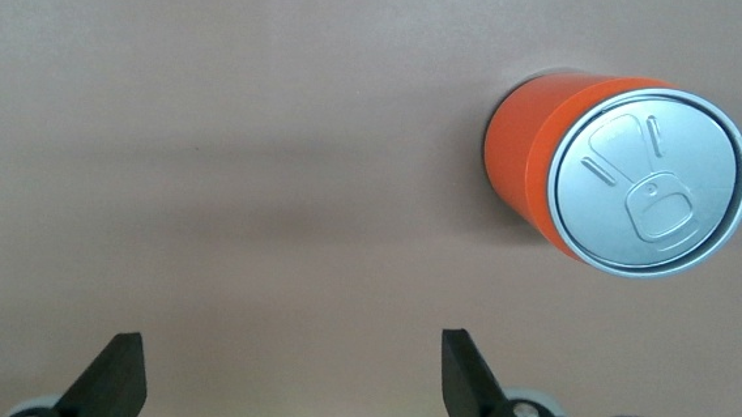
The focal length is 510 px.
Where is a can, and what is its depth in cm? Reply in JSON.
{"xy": [621, 167], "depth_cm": 42.0}
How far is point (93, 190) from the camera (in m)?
0.680
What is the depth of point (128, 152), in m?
0.666
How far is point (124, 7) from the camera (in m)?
0.632
